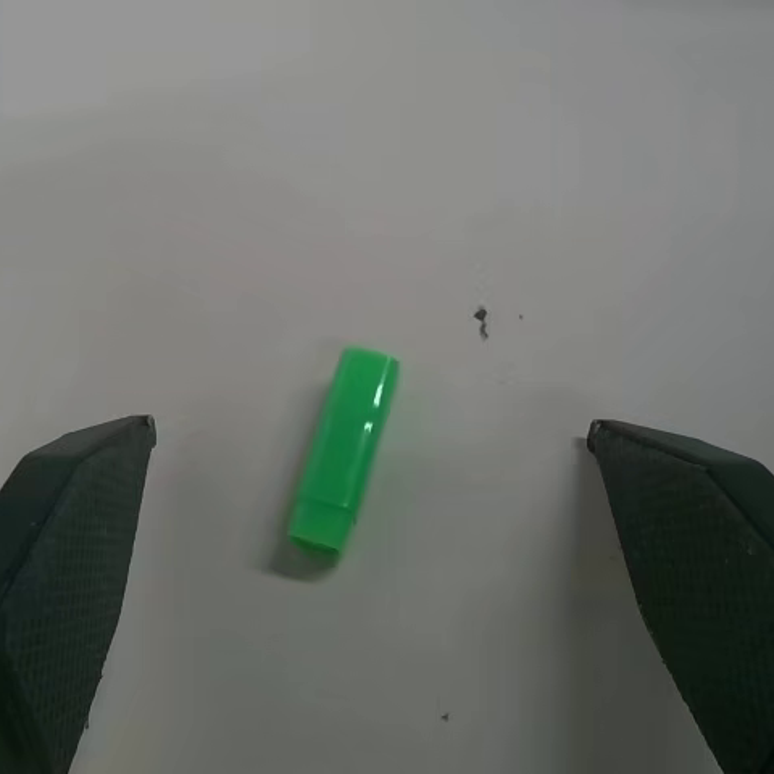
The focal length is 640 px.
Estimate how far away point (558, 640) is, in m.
0.090
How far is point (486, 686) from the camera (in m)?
0.088
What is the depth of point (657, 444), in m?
0.083
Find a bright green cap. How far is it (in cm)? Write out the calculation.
Location: (357, 403)
Endpoints: (311, 551), (373, 352)
Span in pixels = sqrt((373 - 311)^2 + (551 - 352)^2) = 208 px
Physical span ≈ 3.4 cm
Distance = focal length * physical span / span in pixels = 640 * 3.4 / 208 = 10.5 cm
